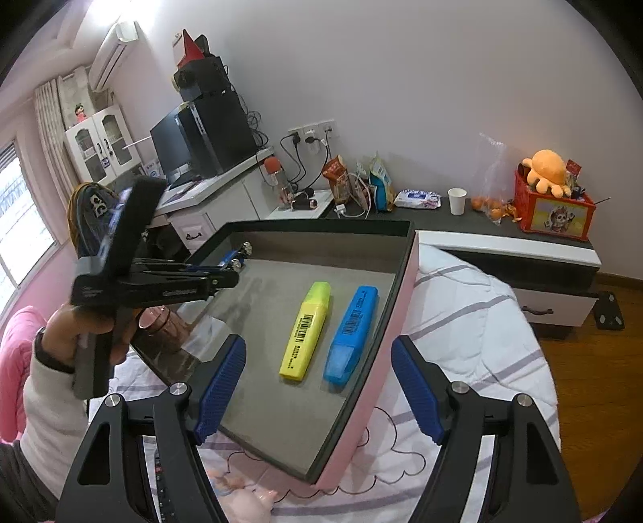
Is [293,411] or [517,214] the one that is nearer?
[293,411]

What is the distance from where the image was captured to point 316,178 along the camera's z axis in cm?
115.6

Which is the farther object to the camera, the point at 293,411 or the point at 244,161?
the point at 244,161

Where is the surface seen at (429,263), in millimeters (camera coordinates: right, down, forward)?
(124, -14, 256)

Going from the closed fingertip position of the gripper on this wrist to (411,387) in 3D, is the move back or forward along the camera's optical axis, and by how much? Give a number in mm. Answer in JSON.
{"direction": "back", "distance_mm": 44}

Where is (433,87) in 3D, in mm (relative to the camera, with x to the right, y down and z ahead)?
(428, -697, 645)

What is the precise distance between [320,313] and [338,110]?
989 mm

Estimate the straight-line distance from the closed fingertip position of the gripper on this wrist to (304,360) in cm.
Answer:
7.7

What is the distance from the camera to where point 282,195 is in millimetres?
1118

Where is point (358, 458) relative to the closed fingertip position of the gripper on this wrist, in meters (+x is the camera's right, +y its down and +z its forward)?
(0.027, 0.090, 0.007)

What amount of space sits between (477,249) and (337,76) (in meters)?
0.85

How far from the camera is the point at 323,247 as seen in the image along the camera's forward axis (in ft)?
0.97

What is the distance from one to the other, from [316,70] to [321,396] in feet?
3.69

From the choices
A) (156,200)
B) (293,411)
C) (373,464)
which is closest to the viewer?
(373,464)

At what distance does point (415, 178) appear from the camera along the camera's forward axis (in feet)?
3.10

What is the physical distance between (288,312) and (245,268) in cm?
12.3

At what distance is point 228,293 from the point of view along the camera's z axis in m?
0.32

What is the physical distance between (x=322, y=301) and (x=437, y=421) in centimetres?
17.8

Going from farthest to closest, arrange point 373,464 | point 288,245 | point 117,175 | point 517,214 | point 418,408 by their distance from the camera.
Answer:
point 117,175
point 517,214
point 288,245
point 373,464
point 418,408

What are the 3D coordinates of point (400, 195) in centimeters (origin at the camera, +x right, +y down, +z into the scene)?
(35.1, -33.9, 97.2)

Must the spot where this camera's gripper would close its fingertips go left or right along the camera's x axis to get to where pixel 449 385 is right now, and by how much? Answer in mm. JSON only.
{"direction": "right", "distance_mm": 45}

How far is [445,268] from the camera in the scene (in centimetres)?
24.2

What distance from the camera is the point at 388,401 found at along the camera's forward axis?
16.3 centimetres

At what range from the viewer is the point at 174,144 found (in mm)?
1168

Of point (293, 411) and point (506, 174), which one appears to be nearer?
point (293, 411)

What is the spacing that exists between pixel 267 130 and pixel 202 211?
1.872ft

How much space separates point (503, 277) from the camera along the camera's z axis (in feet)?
2.21
